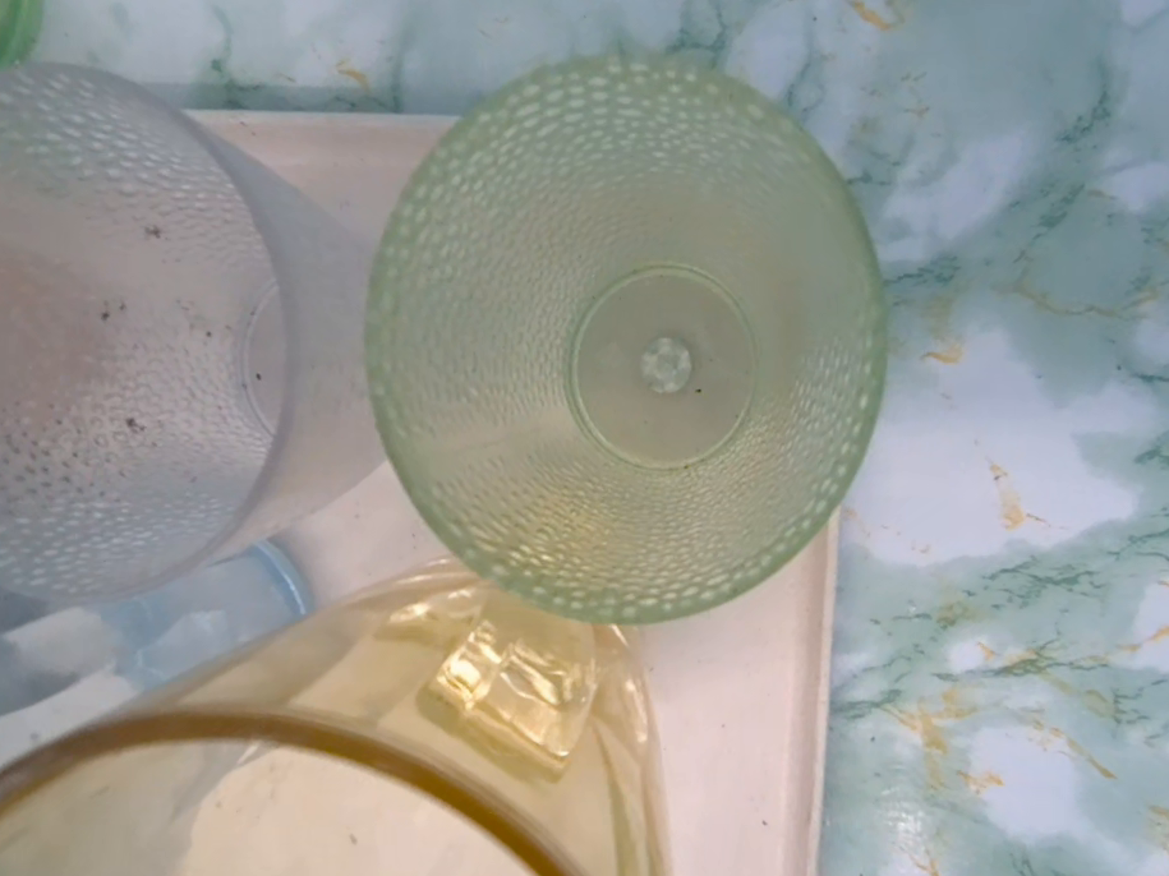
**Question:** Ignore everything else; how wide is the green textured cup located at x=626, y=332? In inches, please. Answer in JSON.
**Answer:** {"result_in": 3.0}

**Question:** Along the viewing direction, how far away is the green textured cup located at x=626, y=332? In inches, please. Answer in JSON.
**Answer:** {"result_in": 4.9}

